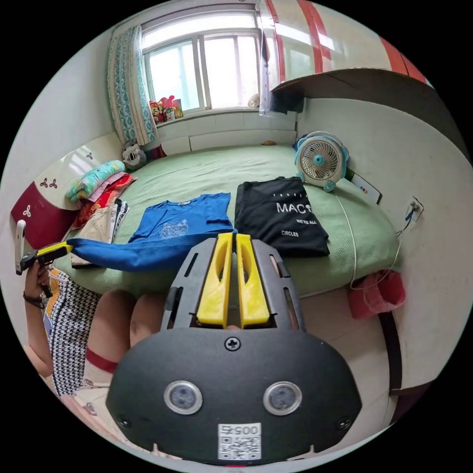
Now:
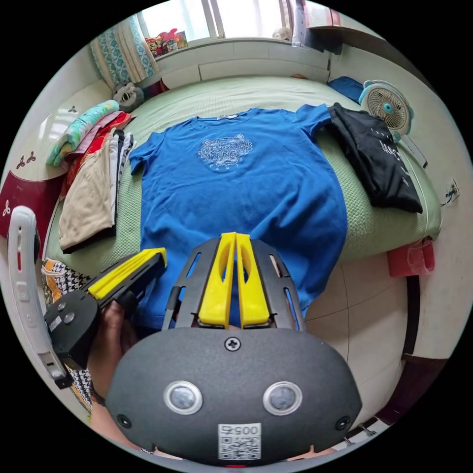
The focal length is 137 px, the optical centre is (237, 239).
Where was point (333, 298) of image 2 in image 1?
hidden
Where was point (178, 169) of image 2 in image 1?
[144, 236]
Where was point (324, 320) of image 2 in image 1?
hidden
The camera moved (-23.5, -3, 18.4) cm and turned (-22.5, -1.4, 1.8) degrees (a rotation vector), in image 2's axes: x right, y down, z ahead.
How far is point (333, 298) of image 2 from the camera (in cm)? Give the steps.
In image 1: hidden, so can't triangulate
Depth by eye ≈ 55.3 cm
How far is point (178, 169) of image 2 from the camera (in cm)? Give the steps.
In image 1: (144, 236)
Lens distortion: too large to triangulate
Depth by eye ≈ 26.9 cm
